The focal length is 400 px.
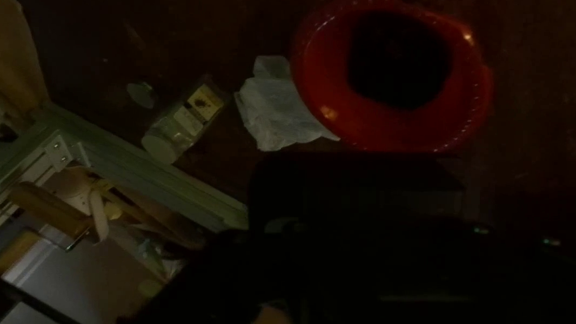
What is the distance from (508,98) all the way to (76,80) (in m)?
0.558

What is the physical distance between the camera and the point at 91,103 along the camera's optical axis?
0.616 metres

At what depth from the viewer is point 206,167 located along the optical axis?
617 millimetres

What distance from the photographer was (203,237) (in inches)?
34.05

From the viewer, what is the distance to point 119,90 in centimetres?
55.5

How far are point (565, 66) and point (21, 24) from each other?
61.5 centimetres

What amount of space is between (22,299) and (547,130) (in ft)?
2.048

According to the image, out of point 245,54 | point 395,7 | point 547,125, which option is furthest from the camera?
point 245,54

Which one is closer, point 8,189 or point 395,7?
point 395,7

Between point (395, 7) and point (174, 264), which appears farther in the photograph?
point (174, 264)

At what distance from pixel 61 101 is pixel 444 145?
609 mm

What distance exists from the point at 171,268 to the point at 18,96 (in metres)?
0.481

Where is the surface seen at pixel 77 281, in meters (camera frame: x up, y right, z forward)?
(-0.458, -0.807, 1.525)

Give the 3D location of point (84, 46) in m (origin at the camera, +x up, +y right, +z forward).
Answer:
(0.147, -0.260, 0.512)

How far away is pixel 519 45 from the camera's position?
278 mm

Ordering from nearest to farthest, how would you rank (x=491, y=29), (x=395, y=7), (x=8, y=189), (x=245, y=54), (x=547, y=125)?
(x=395, y=7), (x=491, y=29), (x=547, y=125), (x=245, y=54), (x=8, y=189)

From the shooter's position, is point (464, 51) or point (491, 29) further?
point (491, 29)

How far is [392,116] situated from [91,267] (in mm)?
1555

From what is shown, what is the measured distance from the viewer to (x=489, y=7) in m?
0.268

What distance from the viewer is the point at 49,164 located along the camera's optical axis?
655 mm

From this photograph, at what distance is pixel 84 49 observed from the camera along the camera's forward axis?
51.8 cm

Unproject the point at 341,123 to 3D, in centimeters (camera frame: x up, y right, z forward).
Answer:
(3.4, 4.7, 34.4)

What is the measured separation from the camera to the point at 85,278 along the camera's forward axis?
5.039ft
